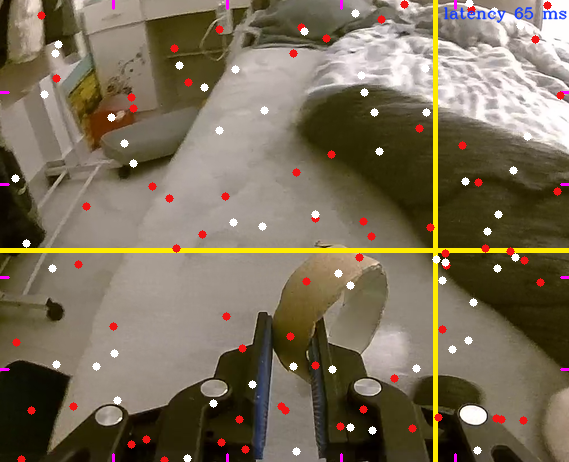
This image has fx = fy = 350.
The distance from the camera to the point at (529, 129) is 45.5 centimetres.
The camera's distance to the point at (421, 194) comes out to 28.0 centimetres.
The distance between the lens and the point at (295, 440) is 17.6 centimetres.
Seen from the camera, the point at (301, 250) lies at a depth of 29.6 centimetres.
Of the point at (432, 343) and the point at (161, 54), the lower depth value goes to the point at (432, 343).
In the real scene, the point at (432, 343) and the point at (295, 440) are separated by 11.4 centimetres, point to point.
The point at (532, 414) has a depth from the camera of 16.3 centimetres.
